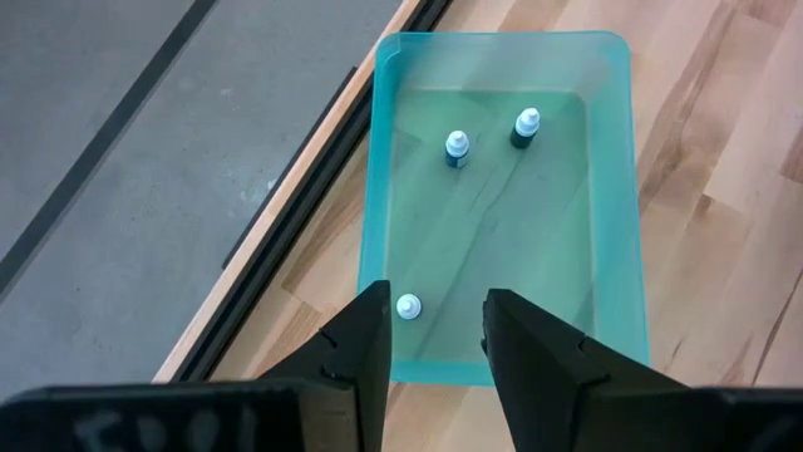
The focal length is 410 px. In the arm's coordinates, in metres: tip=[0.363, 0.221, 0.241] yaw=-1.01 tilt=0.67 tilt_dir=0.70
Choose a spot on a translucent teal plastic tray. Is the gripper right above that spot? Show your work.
Translucent teal plastic tray: at (517, 221)
Going straight down, the gripper lands at: (449, 342)
Gap right in the picture ≈ 0.059 m
Gap up in the picture ≈ 0.096 m
Picture right, in the arm's axes = (cos(yaw), sin(yaw)) = (cos(-1.01), sin(-1.01)) = (0.532, -0.847)
Picture up, in the arm's axes = (-sin(yaw), cos(yaw)) = (0.847, 0.532)
Move = gap right · picture right + gap up · picture up = 0.059 · (0.532, -0.847) + 0.096 · (0.847, 0.532) = (0.113, 0.001) m
Target = tip + move = (0.363, 0.221) + (0.113, 0.001) = (0.476, 0.222) m
Distance to move = √(0.113² + 0.001²) = 0.113 m
Lined up (within 0.02 m)? 0.113 ≥ 0.02, so no
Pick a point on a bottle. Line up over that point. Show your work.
Bottle: at (528, 121)
Going straight down, the gripper lands at: (449, 342)
Gap right in the picture ≈ 0.067 m
Gap up in the picture ≈ 0.162 m
Picture right, in the arm's axes = (cos(yaw), sin(yaw)) = (cos(-1.01), sin(-1.01)) = (0.532, -0.847)
Picture up, in the arm's axes = (-sin(yaw), cos(yaw)) = (0.847, 0.532)
Move = gap right · picture right + gap up · picture up = 0.067 · (0.532, -0.847) + 0.162 · (0.847, 0.532) = (0.173, 0.029) m
Target = tip + move = (0.363, 0.221) + (0.173, 0.029) = (0.536, 0.250) m
Distance to move = √(0.173² + 0.029²) = 0.175 m
Lined up before the move (within 0.02 m)? 0.175 ≥ 0.02, so no
